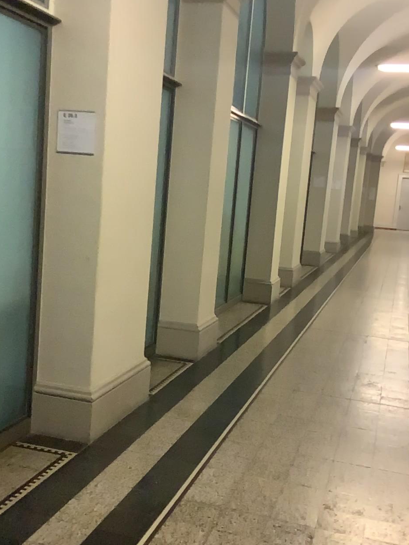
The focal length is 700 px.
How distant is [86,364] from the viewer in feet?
12.5

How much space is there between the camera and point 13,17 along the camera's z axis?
10.8 feet

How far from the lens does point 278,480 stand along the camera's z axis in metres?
3.46

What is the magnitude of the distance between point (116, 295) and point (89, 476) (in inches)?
41.9

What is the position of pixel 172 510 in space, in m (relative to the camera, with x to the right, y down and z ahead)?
(-0.14, 1.04, 3.06)

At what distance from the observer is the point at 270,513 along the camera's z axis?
3.10 m

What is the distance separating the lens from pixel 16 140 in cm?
349

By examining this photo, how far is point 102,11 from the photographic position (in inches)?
137

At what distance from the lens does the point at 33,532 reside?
9.02ft

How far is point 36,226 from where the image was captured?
3.75 meters

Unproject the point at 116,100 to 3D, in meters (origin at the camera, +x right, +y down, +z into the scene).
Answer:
(-0.46, -0.89, 3.64)

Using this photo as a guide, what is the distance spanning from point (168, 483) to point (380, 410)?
1849 millimetres

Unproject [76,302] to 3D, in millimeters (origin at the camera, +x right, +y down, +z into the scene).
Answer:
(-696, 160, 3796)

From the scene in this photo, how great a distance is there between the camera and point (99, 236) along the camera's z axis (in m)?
3.75
